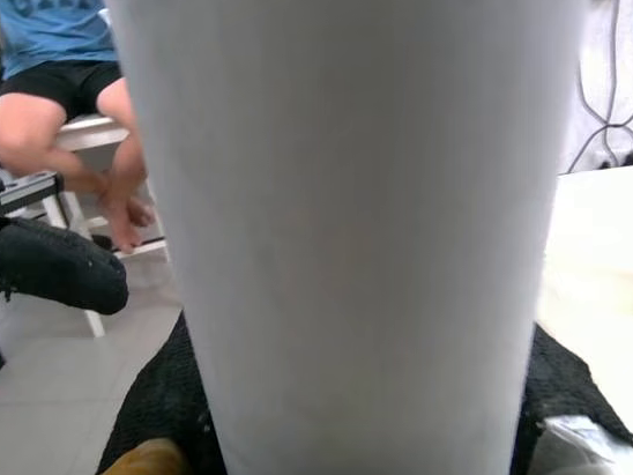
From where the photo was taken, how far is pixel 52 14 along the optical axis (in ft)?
3.29

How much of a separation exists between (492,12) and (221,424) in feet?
0.17

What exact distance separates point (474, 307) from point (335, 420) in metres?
0.02

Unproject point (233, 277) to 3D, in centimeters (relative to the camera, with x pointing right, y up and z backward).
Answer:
(-0.9, -0.5, -5.2)

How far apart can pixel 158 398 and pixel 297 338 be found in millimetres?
22

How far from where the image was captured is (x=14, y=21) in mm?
988

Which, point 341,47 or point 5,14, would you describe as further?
point 5,14

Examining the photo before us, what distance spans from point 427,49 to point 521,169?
0.02 meters

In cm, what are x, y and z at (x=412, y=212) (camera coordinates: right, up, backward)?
(0.9, 0.2, -4.6)

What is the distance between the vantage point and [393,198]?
4.5 cm

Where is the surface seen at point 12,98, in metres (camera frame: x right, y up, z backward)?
(-0.636, 0.290, -0.950)

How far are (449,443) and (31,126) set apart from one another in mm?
1106

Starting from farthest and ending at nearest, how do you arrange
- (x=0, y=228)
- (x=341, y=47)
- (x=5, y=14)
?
(x=5, y=14) > (x=0, y=228) > (x=341, y=47)

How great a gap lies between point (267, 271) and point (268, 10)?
0.03 meters

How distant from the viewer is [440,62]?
0.04 m

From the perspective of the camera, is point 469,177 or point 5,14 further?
point 5,14

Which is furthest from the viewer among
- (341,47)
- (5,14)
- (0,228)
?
(5,14)

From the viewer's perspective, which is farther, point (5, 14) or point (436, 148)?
point (5, 14)

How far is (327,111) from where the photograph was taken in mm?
42

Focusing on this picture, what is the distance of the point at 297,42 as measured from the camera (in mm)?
40

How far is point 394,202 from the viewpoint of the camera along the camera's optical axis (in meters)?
0.04

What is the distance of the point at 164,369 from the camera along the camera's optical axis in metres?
0.06

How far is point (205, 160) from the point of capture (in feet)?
0.15
